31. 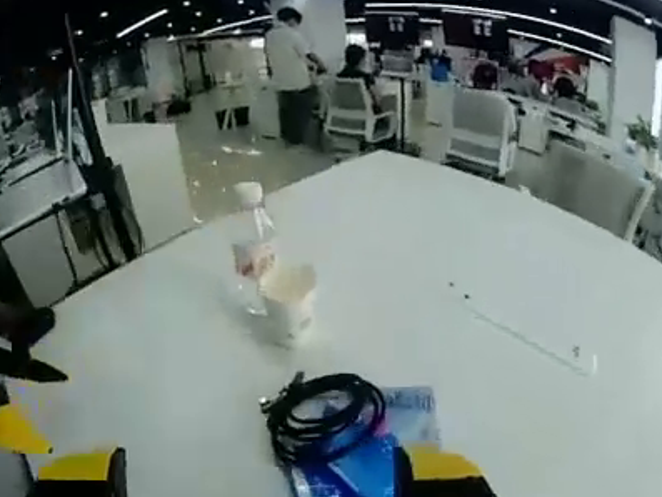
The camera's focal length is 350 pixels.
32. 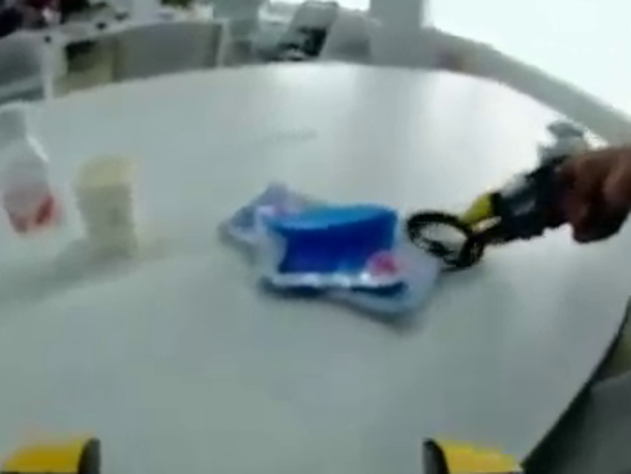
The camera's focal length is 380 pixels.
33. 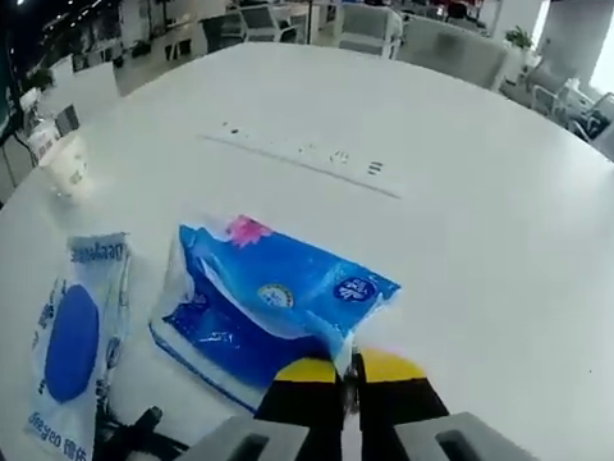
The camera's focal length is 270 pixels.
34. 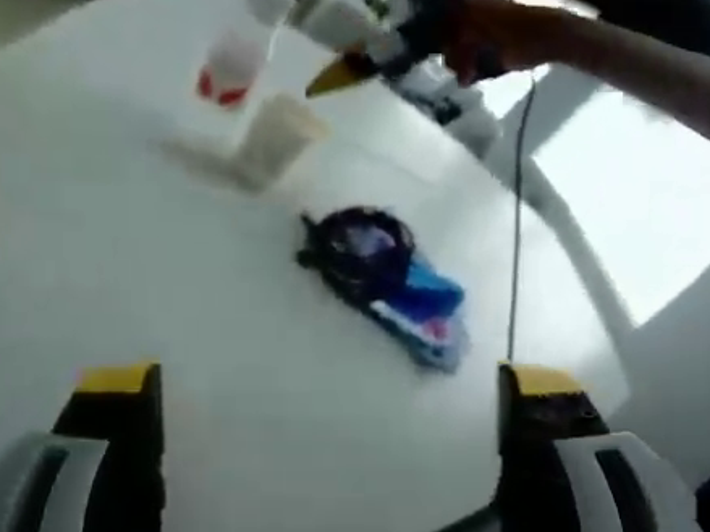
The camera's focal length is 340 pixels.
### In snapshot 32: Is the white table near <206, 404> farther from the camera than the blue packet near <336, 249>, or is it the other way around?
The blue packet

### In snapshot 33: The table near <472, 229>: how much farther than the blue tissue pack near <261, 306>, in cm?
12 cm

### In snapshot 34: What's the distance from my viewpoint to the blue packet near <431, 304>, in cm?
37 cm

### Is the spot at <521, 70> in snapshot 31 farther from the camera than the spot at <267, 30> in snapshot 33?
Yes

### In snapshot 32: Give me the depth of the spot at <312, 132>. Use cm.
68 cm

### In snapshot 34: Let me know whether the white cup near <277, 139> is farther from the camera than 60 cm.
No

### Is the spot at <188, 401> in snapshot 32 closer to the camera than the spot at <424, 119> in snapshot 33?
Yes

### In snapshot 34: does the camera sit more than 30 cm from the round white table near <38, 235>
No

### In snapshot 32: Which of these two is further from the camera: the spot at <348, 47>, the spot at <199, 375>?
The spot at <348, 47>

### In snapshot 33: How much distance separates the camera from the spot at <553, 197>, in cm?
27 cm

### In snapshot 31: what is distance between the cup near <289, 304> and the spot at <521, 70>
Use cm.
549 cm

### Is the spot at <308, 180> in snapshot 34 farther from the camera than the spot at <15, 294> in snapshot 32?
Yes

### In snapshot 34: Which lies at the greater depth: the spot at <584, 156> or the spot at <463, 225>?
The spot at <584, 156>

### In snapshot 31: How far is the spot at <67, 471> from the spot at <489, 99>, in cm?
262 cm

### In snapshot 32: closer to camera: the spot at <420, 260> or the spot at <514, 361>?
The spot at <514, 361>

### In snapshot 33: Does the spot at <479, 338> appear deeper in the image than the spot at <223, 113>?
No

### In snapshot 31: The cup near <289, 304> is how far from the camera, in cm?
38 cm

